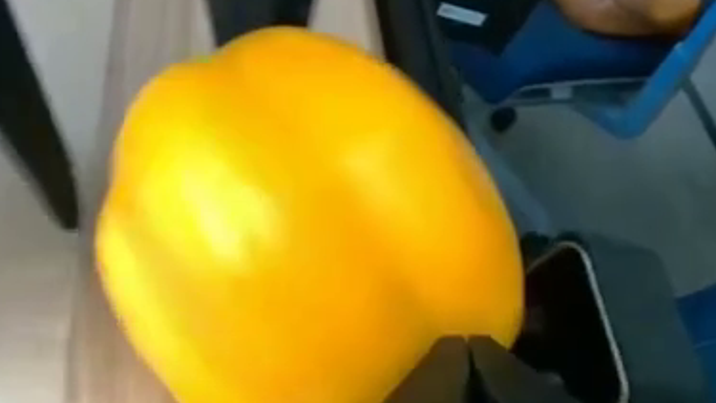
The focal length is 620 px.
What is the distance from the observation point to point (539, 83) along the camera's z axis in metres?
0.876

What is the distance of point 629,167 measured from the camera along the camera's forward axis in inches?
68.92

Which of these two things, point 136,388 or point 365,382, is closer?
point 365,382

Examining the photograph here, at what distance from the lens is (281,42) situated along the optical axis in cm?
11.5

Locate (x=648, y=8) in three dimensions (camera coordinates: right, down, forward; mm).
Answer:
(432, -285, 923)

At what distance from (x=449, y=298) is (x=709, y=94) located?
2481 mm

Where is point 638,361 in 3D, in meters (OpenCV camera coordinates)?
(0.056, 0.032, 0.119)

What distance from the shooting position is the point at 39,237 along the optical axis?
0.146 m

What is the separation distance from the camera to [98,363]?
0.436 feet

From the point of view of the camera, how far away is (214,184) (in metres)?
0.100

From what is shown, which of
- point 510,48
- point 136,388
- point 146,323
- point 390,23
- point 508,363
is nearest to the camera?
point 508,363

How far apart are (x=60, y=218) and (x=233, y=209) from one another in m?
0.052

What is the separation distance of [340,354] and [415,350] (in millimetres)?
12

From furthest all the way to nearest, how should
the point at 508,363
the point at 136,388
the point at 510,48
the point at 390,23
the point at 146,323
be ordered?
the point at 510,48
the point at 390,23
the point at 136,388
the point at 146,323
the point at 508,363

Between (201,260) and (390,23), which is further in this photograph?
(390,23)

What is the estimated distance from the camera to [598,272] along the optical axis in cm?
12.9

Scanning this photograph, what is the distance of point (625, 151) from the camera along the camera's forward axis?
1.787m

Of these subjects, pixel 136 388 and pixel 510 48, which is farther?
pixel 510 48

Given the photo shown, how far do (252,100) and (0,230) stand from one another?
0.077 meters

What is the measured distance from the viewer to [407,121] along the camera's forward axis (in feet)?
0.359

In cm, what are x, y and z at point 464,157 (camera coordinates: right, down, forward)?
(2.0, -0.8, 11.4)

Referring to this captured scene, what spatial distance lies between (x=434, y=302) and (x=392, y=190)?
20 mm

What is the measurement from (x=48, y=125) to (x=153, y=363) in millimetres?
48
